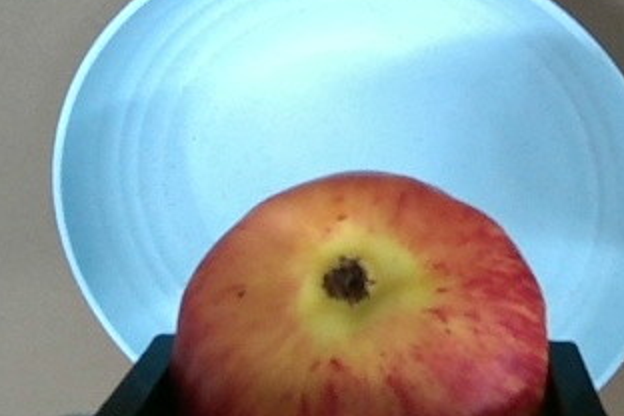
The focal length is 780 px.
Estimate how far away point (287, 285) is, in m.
0.125
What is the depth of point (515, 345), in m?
0.127
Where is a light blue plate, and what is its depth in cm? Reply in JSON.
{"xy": [369, 67], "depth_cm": 24.9}
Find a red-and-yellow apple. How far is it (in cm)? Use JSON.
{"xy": [363, 389], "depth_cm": 11.7}
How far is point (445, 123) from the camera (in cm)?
25.3
